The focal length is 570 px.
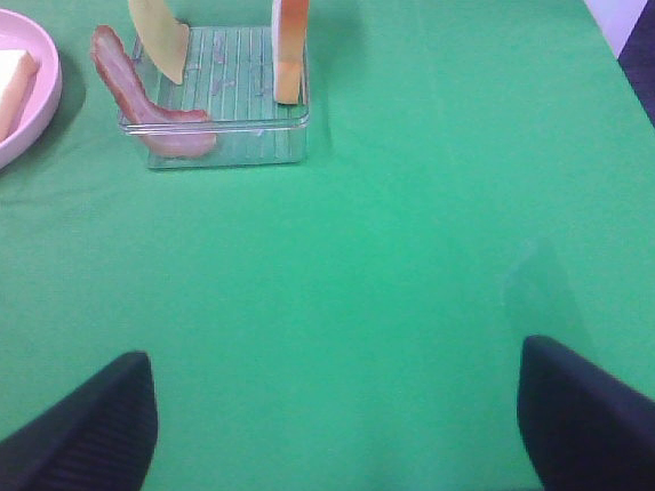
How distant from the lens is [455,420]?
33.3 cm

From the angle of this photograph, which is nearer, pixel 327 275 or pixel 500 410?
pixel 500 410

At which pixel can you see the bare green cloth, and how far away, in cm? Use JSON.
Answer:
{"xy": [340, 268], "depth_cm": 38.8}

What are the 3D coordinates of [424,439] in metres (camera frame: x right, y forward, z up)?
(0.055, 0.327, -0.110)

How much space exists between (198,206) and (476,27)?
0.312 m

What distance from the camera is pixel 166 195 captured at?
1.387 ft

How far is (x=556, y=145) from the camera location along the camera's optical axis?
0.450 metres

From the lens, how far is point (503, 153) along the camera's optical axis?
0.446m

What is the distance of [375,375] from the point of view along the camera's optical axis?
0.348 meters

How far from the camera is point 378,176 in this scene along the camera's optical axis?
43.3 cm

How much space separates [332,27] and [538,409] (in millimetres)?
483

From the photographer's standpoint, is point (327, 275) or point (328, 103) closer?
point (327, 275)

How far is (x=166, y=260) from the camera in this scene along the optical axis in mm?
391

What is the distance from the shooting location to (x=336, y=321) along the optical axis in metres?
0.367

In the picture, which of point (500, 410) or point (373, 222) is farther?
point (373, 222)

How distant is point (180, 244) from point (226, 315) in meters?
0.067

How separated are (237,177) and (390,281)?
14.3 centimetres

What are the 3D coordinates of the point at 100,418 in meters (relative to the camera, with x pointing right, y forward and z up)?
(-0.037, 0.094, -0.028)
